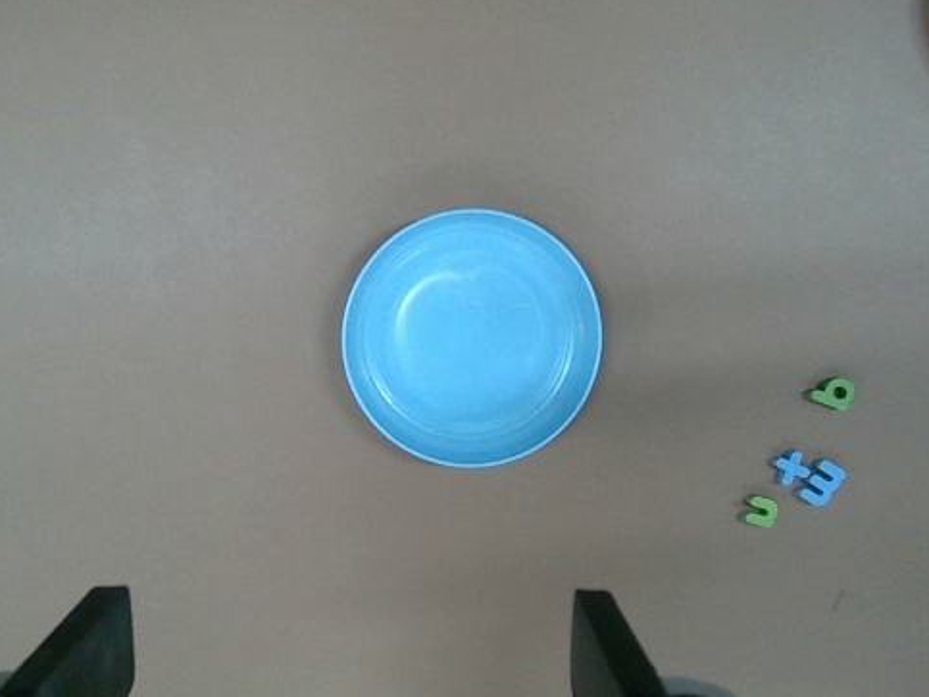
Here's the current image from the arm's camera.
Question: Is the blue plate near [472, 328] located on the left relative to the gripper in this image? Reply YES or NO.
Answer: NO

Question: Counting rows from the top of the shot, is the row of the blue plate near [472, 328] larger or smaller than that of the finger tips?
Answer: Smaller.

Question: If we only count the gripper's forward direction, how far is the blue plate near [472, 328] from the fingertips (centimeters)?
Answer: Approx. 43.2 cm.

